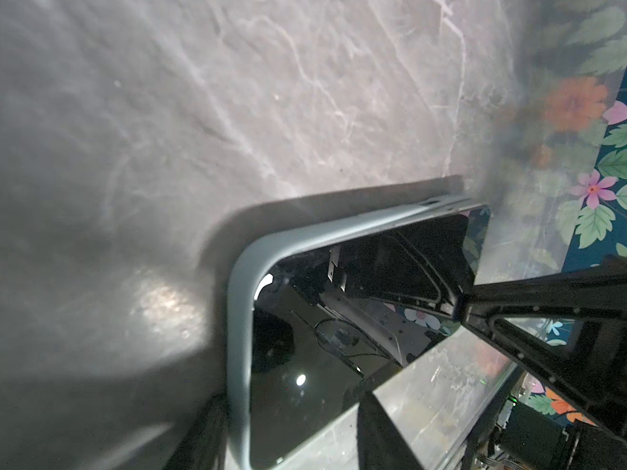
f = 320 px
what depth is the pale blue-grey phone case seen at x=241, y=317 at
8.3 cm.
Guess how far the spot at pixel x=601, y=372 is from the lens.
15.7 cm.
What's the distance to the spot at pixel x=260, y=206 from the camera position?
8.7 cm.
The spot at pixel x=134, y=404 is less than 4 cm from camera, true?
No.
